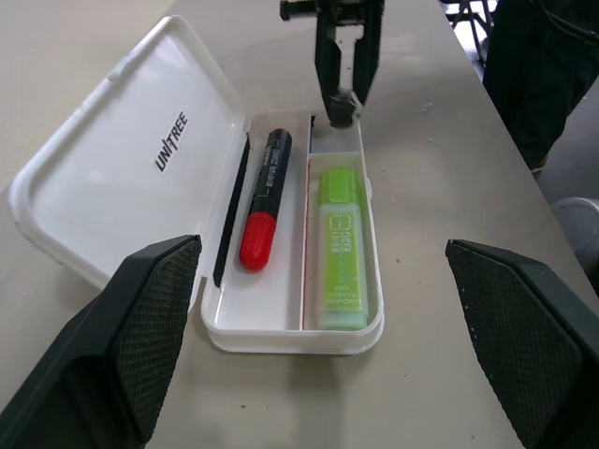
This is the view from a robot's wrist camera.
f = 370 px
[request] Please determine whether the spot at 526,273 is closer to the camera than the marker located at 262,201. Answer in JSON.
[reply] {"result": true}
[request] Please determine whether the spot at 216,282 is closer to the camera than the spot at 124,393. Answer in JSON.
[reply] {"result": false}
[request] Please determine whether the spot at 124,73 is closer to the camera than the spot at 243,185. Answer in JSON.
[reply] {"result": true}
